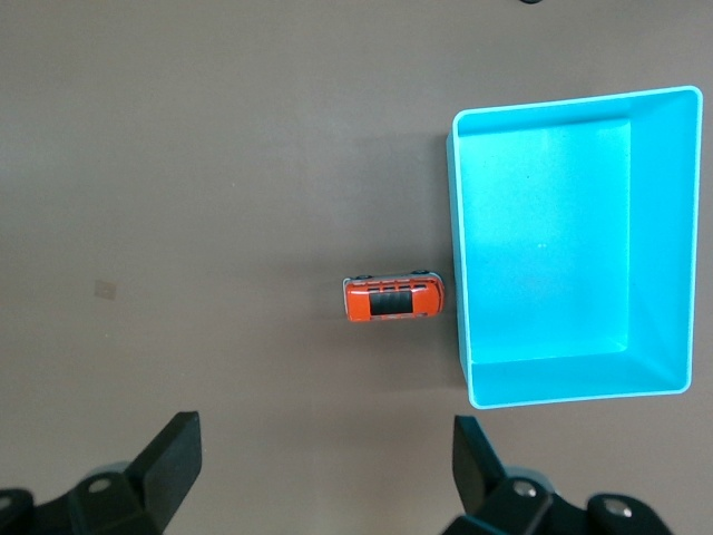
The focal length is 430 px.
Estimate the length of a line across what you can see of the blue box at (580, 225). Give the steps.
Physical size ≈ 31.7 cm
Edge pixels: (572, 99), (591, 398)
Apparent size = sqrt((591 - 572)^2 + (398 - 99)^2) = 300 px
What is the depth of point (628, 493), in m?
0.591
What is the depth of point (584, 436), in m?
0.580
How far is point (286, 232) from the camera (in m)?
0.549
